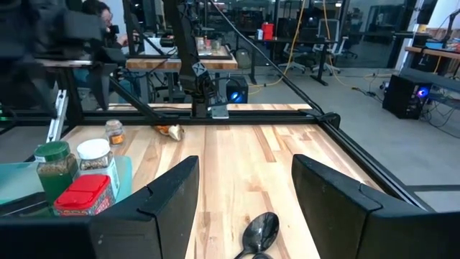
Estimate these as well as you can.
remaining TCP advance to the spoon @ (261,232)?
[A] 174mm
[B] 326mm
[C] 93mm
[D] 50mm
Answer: [A] 174mm
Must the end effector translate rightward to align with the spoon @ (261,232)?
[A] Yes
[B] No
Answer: [A] Yes
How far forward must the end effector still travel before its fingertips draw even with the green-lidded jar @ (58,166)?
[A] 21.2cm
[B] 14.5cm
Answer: [A] 21.2cm
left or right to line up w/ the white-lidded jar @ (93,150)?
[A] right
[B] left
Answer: [B] left
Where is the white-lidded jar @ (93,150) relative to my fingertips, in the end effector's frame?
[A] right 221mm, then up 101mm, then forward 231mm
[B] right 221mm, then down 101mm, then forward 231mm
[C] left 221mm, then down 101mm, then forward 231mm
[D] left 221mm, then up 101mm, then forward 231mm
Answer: [C] left 221mm, then down 101mm, then forward 231mm
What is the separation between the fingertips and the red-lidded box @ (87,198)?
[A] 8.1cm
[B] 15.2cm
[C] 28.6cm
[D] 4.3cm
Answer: [C] 28.6cm
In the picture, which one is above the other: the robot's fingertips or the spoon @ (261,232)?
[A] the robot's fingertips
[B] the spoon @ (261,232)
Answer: [A] the robot's fingertips
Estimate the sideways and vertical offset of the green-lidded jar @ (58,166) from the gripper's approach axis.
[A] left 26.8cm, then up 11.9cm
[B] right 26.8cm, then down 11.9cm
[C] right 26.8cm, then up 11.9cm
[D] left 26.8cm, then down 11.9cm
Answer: [D] left 26.8cm, then down 11.9cm
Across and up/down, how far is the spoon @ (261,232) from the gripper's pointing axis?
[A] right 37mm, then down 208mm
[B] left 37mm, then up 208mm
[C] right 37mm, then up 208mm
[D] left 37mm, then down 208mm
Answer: [A] right 37mm, then down 208mm
